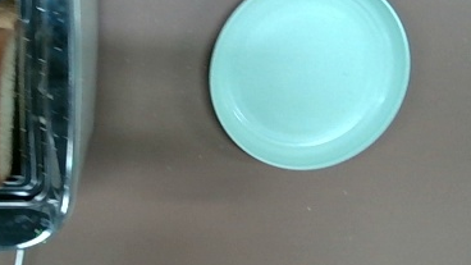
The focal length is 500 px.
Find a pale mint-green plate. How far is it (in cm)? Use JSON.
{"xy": [311, 54], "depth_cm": 49.6}
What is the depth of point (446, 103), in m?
0.528
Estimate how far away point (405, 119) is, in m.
0.530
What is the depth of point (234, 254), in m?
0.560
